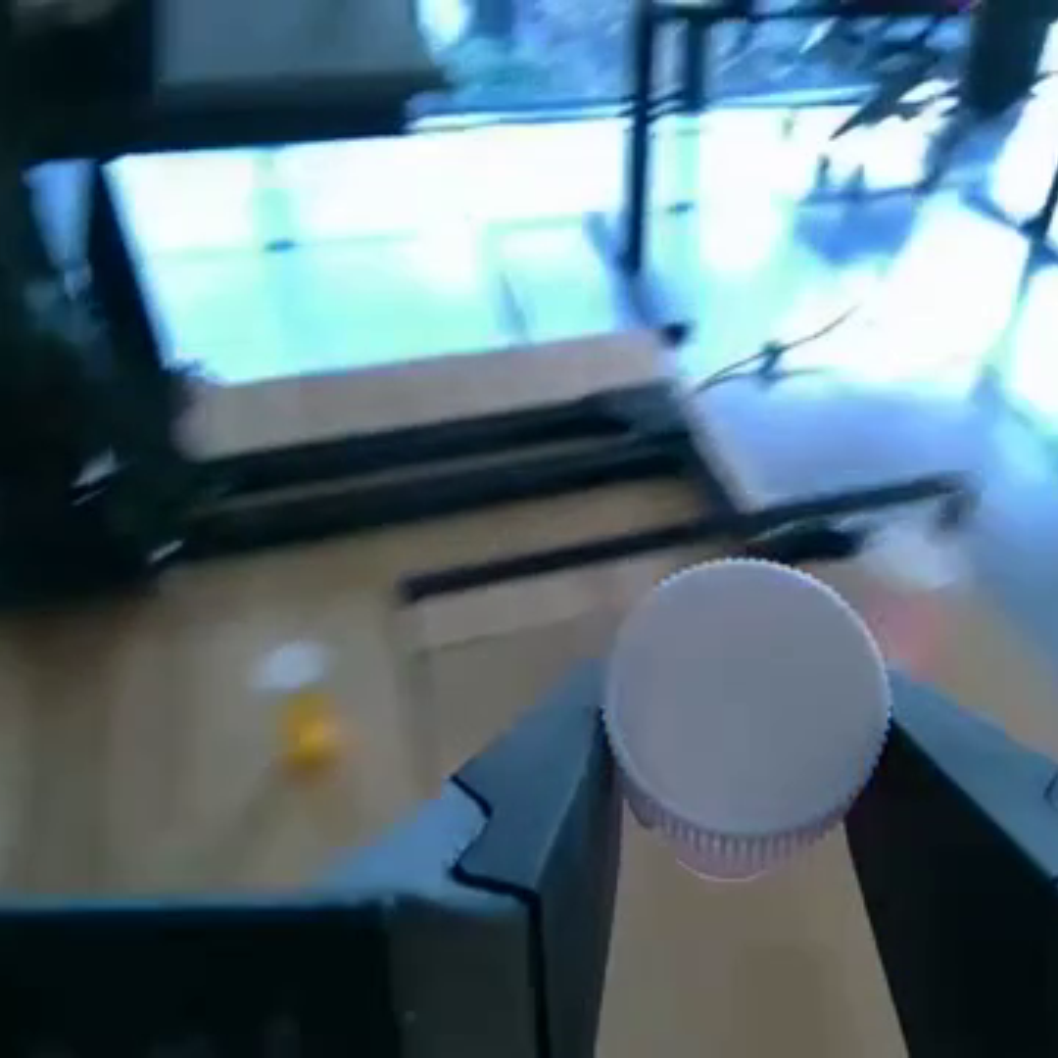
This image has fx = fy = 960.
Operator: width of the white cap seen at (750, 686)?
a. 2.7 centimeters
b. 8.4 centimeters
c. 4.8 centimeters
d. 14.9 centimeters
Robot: a.
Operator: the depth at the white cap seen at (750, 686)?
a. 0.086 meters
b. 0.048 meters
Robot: a.
